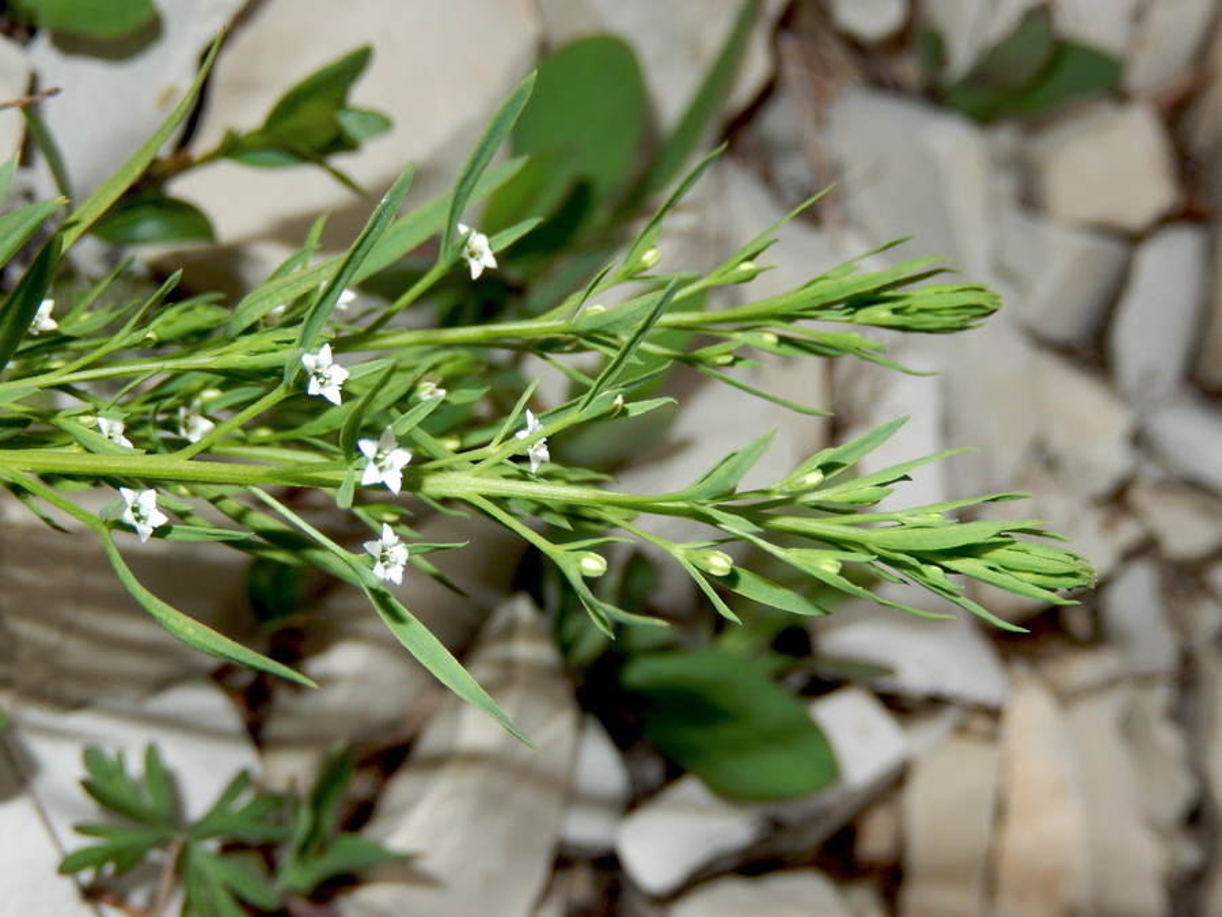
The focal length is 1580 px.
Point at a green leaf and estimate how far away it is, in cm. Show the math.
Location: (193, 626)
Opposite edges: (103, 548), (315, 686)
Apparent size = √((315 − 103)² + (686 − 548)²) = 253 px
Real size ≈ 1.9 cm
Depth = focal length × real size ÷ apparent size = 1580 × 1.9 ÷ 253 = 11.9 cm
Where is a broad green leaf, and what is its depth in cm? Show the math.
Location: (728, 723)
Opposite edges: (625, 663), (834, 780)
Apparent size = √((834 − 625)² + (780 − 663)²) = 240 px
Real size ≈ 2.9 cm
Depth = focal length × real size ÷ apparent size = 1580 × 2.9 ÷ 240 = 19.1 cm
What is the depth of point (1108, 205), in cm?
25.2
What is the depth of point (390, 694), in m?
0.185
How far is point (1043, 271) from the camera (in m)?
0.250
